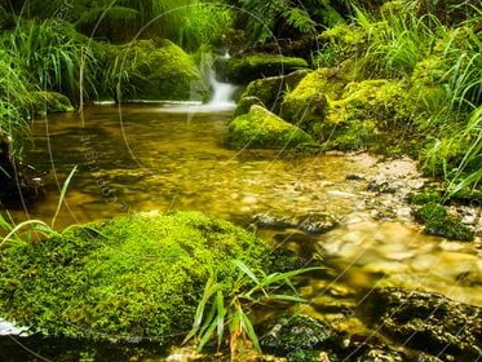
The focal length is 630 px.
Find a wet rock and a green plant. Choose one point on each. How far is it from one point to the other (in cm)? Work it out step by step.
Wet rock: pixel (455, 330), depth ≈ 113.7 cm
Green plant: pixel (239, 304), depth ≈ 119.8 cm
Difference across the image ≈ 38.8 cm
Depth difference = 119.8 − 113.7 = 6.1 cm
Distance = √(difference across the image² + depth difference²) = √(38.8² + 6.1²) = 39.3 cm
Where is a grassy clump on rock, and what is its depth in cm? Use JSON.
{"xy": [105, 277], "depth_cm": 124.7}
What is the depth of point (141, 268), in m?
1.267
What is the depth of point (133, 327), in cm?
113.7
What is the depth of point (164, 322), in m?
1.156
